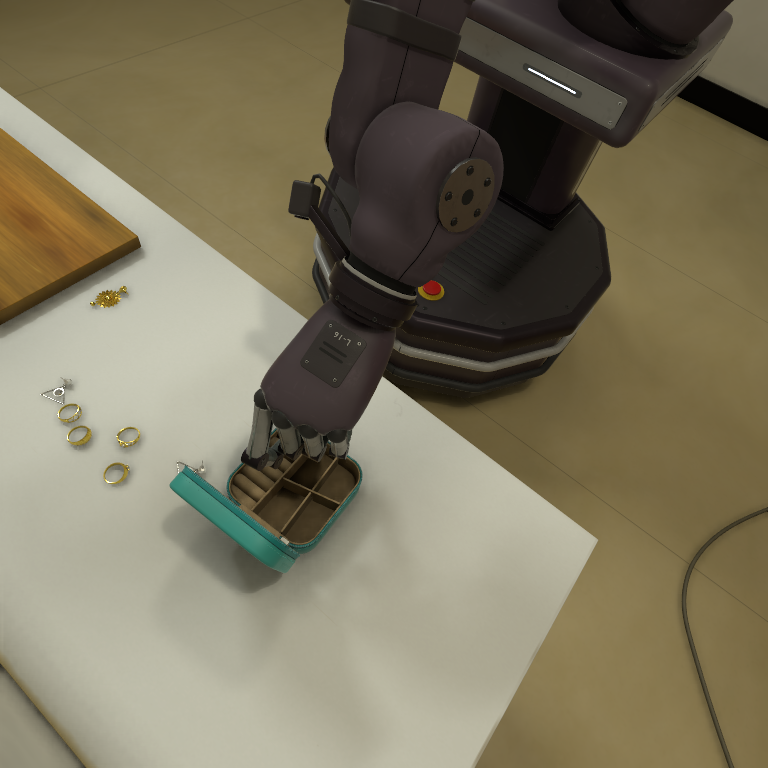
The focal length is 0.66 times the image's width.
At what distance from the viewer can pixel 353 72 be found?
0.33 metres

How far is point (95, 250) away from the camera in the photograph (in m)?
0.61

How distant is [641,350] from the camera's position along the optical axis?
126.4cm

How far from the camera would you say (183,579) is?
1.470 feet

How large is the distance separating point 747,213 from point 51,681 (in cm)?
205.5

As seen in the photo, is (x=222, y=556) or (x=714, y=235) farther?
(x=714, y=235)

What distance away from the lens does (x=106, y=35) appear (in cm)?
167.3

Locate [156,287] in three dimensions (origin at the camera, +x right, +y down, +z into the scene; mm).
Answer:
(-271, -115, 615)

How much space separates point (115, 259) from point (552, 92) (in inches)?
22.11

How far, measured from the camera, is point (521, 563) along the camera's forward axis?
49.9 centimetres

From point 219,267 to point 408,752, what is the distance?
21.50 inches

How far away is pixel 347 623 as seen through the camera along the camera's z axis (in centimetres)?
44.8

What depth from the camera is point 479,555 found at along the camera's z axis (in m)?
0.50

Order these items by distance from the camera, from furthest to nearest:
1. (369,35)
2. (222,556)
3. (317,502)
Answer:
(317,502)
(222,556)
(369,35)

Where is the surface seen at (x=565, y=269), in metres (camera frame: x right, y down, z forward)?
(0.351, -0.221, 0.997)

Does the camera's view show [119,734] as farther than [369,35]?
Yes

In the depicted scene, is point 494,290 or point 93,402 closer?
point 93,402

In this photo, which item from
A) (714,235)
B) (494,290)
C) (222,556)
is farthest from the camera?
(714,235)

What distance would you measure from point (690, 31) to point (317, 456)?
61.5cm

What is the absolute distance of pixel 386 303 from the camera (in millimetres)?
345

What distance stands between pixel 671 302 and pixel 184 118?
146.0cm

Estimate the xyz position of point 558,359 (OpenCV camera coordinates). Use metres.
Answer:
(0.409, -0.057, 1.209)

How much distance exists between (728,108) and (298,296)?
188.2cm
